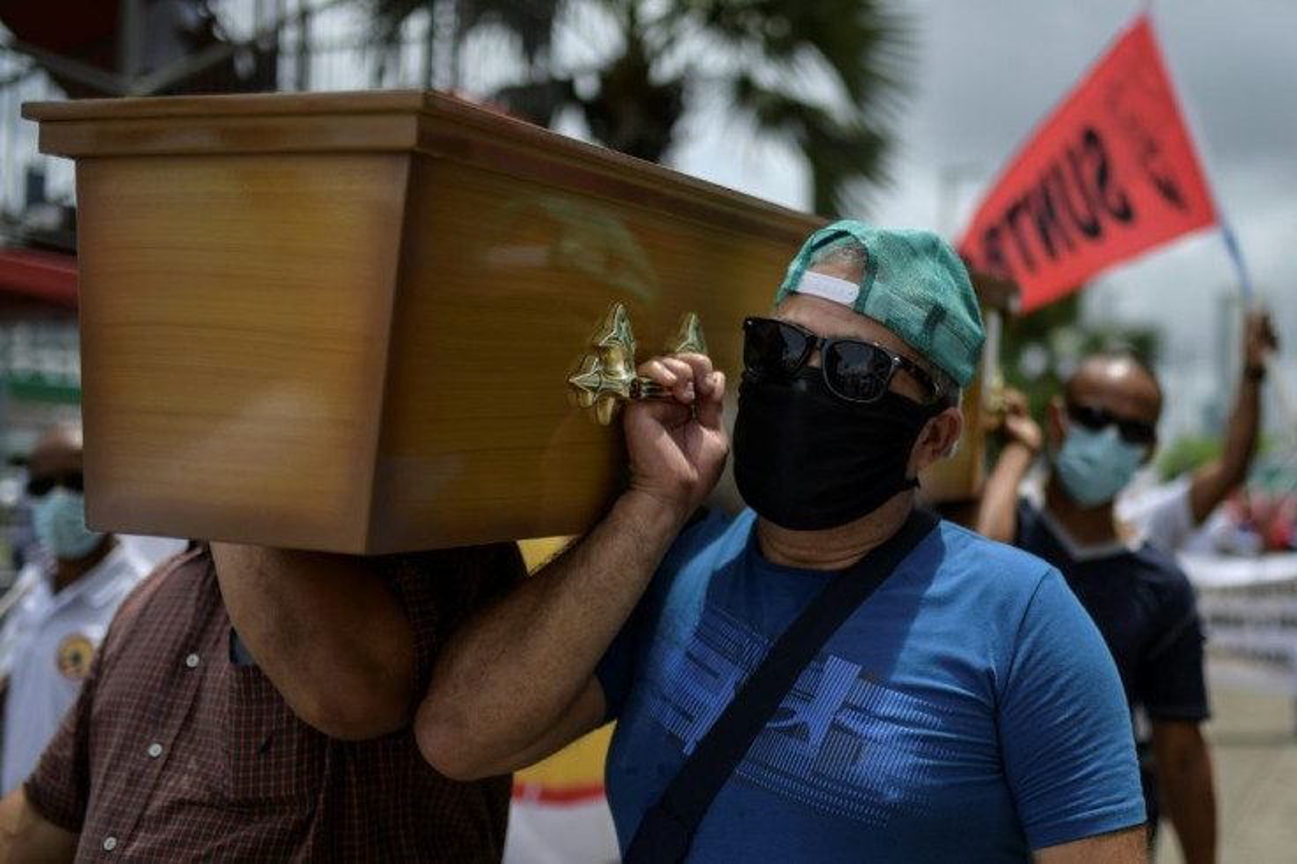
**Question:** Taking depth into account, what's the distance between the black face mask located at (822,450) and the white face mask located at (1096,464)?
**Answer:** Straight line: 1.1m.

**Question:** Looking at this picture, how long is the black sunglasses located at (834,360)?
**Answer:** About 0.2m, I think.

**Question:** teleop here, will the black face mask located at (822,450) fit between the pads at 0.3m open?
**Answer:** Yes.

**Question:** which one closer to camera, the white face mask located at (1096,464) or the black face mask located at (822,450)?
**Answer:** The black face mask is the nearer one.

